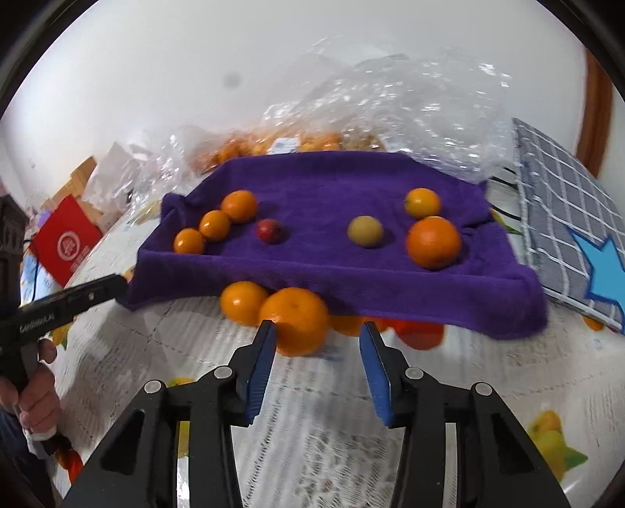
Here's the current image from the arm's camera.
Could you estimate how far the orange seen at column 294, row 321 is from the camera? 12.9 cm
Which has more distance from the camera: the point at column 114, row 328 or the point at column 405, row 188? the point at column 405, row 188
From the camera, how far is the point at column 277, row 163? 30.9 cm
Which is the more distant of the point at column 450, row 281 and the point at column 223, row 68? the point at column 223, row 68
